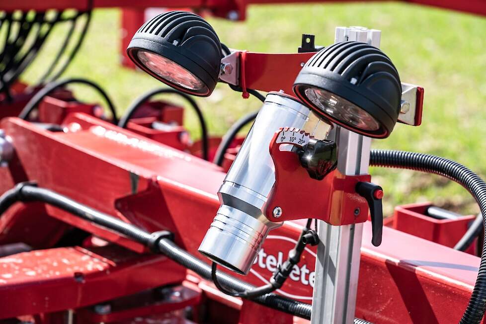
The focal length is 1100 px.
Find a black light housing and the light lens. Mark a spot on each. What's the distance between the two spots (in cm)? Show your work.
Black light housing: at (352, 88), depth ~ 113.6 cm
Light lens: at (341, 109), depth ~ 120.6 cm
Difference in the image plane ~ 2.0 cm
Depth difference = 120.6 - 113.6 = 7.0 cm
Distance = sqrt(difference in the image plane**2 + depth difference**2) = sqrt(2.0**2 + 7.0**2) = 7.3 cm
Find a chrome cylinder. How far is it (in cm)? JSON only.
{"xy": [254, 185], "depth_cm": 124.8}
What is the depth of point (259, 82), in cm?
134.7
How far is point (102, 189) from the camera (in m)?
1.821
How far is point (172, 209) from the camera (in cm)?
173.0
